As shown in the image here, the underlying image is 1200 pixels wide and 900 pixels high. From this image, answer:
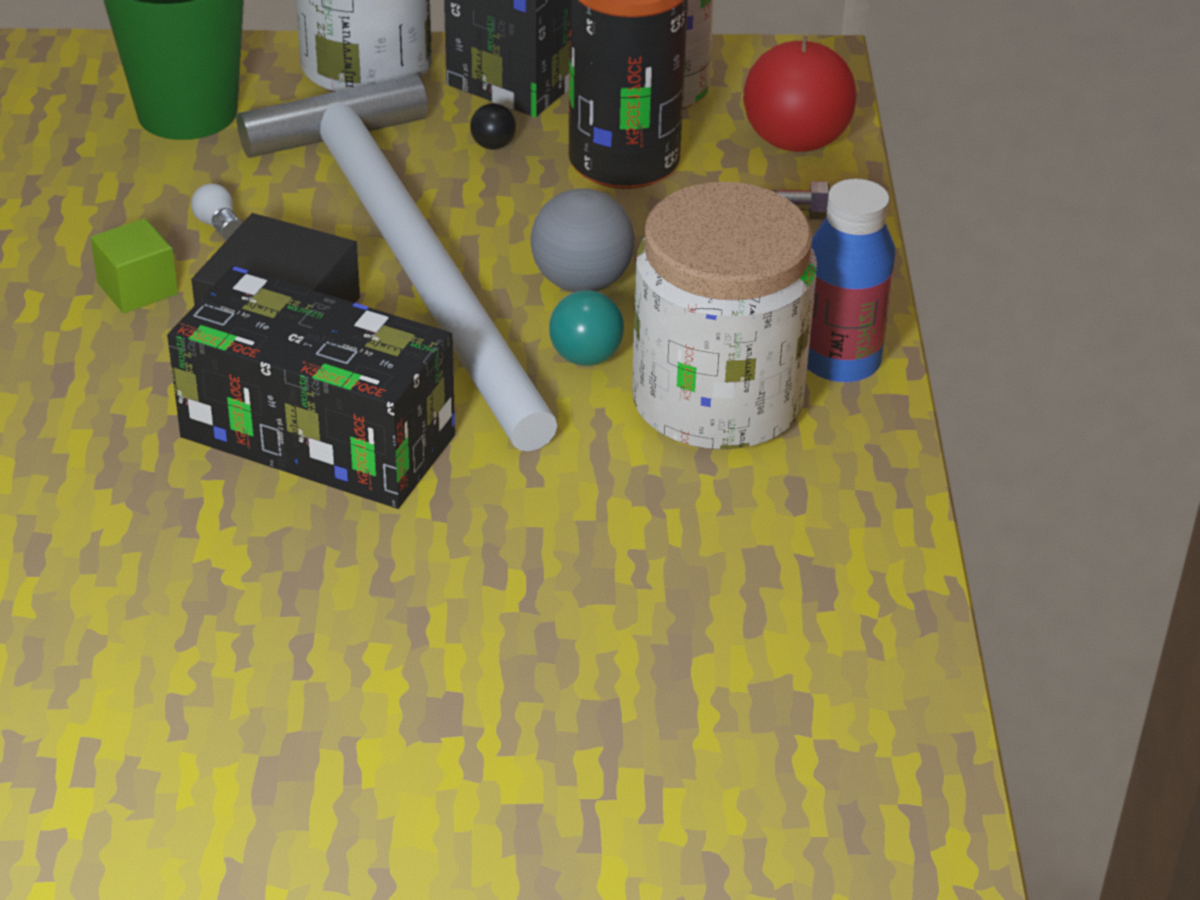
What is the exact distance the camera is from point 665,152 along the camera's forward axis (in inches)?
53.73

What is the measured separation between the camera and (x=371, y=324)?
1.17 meters

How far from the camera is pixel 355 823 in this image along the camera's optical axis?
101.6 centimetres

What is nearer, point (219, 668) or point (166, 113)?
point (219, 668)

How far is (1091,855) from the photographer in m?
2.16

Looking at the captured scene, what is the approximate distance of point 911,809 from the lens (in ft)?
3.37

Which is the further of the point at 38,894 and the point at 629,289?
the point at 629,289

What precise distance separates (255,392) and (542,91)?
35.2 centimetres

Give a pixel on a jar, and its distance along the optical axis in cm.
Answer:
[723, 315], 114.0 cm

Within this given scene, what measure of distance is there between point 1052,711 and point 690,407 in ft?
3.97

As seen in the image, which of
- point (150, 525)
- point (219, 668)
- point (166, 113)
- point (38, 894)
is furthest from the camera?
point (166, 113)

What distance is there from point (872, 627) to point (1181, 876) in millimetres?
839

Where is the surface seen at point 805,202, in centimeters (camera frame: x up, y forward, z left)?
(14.1, 134.8, -11.7)

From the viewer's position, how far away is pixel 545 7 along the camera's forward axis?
1388mm

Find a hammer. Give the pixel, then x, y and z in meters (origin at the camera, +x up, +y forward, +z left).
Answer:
(407, 232), at (0.119, 1.298, 0.106)

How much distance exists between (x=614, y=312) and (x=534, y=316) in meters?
0.07

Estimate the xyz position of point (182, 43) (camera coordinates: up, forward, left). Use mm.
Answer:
(232, 1351, 238)

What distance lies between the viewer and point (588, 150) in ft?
4.47

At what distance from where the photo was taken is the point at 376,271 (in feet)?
4.30
